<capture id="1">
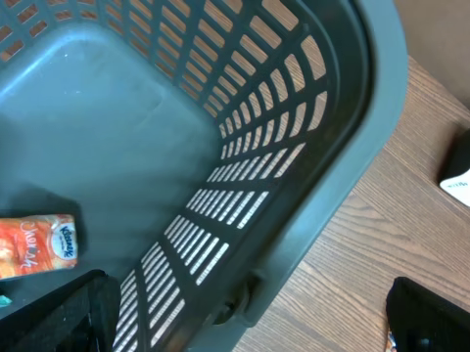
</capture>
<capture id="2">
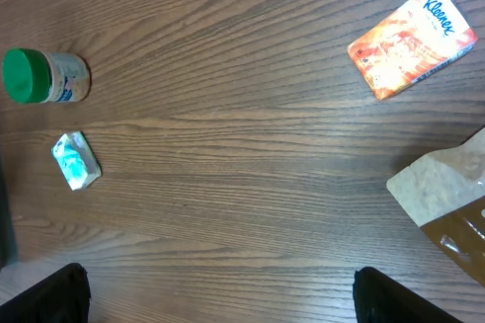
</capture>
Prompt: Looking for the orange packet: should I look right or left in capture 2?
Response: Right.

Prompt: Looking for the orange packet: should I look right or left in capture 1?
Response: Left.

